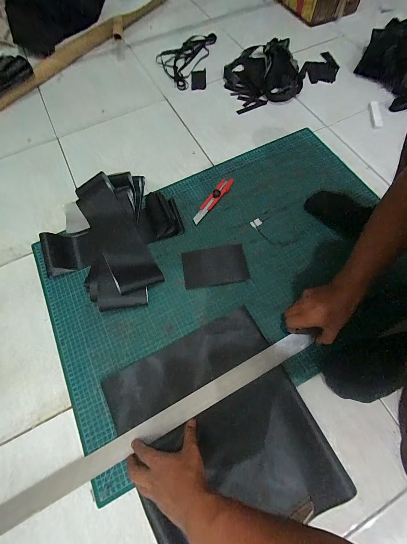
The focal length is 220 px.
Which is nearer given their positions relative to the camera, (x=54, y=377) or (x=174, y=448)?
(x=174, y=448)

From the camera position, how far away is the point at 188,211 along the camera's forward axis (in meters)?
0.585

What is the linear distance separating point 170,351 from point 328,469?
0.358 metres

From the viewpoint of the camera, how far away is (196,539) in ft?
0.870

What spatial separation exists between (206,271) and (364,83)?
36.18 inches

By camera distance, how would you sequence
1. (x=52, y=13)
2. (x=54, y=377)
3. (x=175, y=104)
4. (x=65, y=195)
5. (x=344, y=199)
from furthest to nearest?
(x=52, y=13) > (x=175, y=104) > (x=65, y=195) > (x=344, y=199) > (x=54, y=377)

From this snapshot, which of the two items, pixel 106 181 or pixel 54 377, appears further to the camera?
pixel 106 181

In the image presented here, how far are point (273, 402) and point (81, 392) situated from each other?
0.394 metres

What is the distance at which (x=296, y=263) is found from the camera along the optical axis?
52.2 centimetres

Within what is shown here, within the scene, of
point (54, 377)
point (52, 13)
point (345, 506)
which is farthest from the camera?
point (52, 13)

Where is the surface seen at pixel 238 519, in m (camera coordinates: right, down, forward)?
(0.043, 0.299, 0.256)

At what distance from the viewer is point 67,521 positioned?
0.376m

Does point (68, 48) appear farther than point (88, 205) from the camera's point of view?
Yes

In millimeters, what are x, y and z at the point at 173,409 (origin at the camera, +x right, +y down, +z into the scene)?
(-59, 272, 425)

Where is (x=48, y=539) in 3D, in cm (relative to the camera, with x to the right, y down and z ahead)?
(-26.6, 45.9, 37.1)

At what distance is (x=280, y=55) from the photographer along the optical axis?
0.756 m

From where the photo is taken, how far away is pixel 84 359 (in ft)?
1.549

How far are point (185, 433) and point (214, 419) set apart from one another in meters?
0.064

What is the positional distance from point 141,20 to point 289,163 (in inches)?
37.43

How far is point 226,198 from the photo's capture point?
0.603 metres

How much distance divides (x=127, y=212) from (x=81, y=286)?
22.2 cm

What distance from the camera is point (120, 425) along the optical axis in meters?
0.426

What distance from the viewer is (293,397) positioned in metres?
0.431
